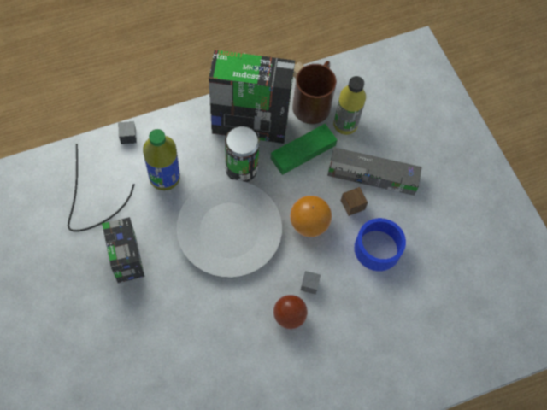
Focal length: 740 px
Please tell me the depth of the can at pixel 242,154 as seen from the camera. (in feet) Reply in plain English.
4.6 ft from the camera.
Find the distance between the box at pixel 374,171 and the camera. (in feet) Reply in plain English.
Approximately 4.9 ft.
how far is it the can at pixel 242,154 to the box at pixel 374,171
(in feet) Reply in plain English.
That's roughly 0.9 ft.
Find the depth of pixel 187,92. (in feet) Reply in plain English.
Estimated at 7.7 ft.
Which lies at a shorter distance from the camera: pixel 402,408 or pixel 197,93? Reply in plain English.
Should be pixel 402,408.
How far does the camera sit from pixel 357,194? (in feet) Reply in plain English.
Somewhere near 4.8 ft.
